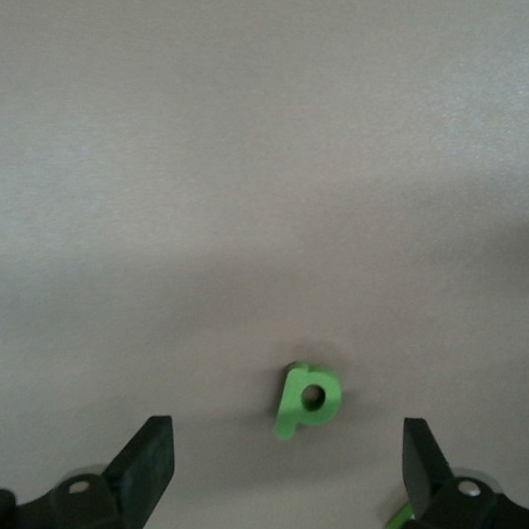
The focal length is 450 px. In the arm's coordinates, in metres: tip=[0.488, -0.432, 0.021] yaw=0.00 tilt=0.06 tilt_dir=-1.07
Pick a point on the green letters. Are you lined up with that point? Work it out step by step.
Green letters: pixel (308, 399)
Spot straight below the gripper: (288, 420)
Gap right in the picture ≈ 0.009 m
Gap up in the picture ≈ 0.007 m
Picture right, in the arm's axes = (cos(yaw), sin(yaw)) = (cos(0.00), sin(0.00)) = (1.000, 0.000)
Picture up, in the arm's axes = (-sin(yaw), cos(yaw)) = (0.000, 1.000)
Move = gap right * picture right + gap up * picture up = 0.009 * (1.000, 0.000) + 0.007 * (0.000, 1.000) = (0.009, 0.007) m
Target = tip + move = (0.488, -0.432) + (0.009, 0.007) = (0.497, -0.425) m
Distance to move = sqrt(0.009^2 + 0.007^2) = 0.011 m
Lined up (within 0.02 m)? 0.011 < 0.02, so yes
